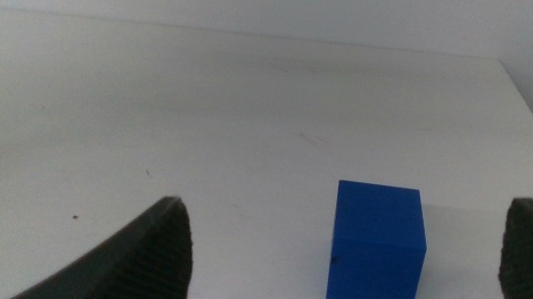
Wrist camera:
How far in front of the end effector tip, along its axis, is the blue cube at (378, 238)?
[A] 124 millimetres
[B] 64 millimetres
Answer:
A
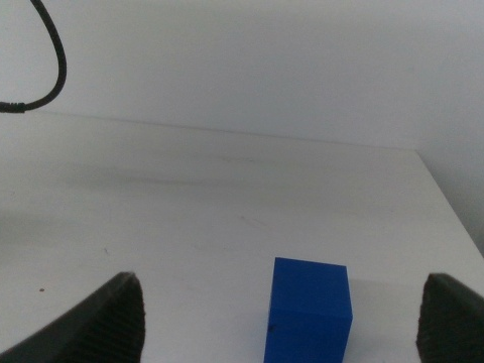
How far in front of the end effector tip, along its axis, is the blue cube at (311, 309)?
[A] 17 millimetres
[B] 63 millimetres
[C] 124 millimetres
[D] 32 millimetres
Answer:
C
